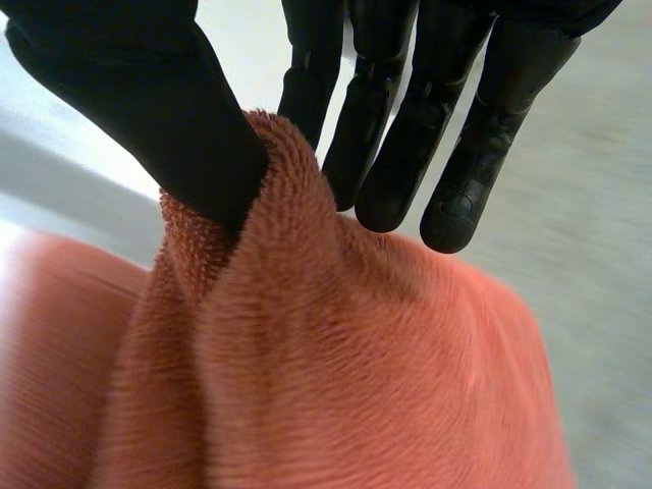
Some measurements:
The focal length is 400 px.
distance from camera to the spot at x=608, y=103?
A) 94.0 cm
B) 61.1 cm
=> B
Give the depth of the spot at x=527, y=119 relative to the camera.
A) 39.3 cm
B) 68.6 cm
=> B
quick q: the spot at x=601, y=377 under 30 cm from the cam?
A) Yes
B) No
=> B
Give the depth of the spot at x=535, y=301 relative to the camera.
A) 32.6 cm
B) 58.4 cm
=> B
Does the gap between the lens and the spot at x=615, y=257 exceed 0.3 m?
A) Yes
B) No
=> A
